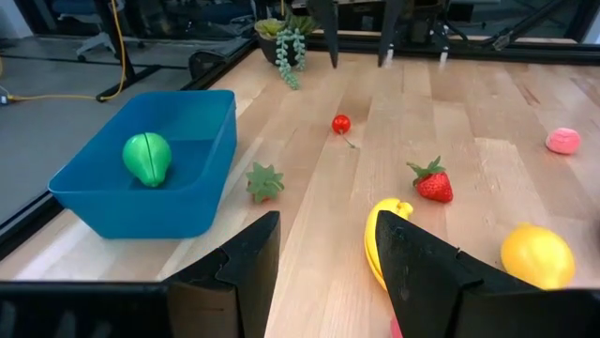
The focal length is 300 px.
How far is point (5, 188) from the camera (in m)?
1.618
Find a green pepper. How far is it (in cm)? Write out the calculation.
Pixel: (146, 156)
Endpoints: (130, 138), (165, 174)
Span in the image = sqrt((165 - 130)**2 + (174 - 138)**2) = 50 px
Real span ~ 5.2 cm
Distance from the camera = focal length * real span / span in the image = 300 * 5.2 / 50 = 31.2 cm
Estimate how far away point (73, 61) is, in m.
3.186
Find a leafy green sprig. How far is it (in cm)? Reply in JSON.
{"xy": [286, 42], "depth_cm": 56.4}
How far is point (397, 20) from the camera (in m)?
0.362
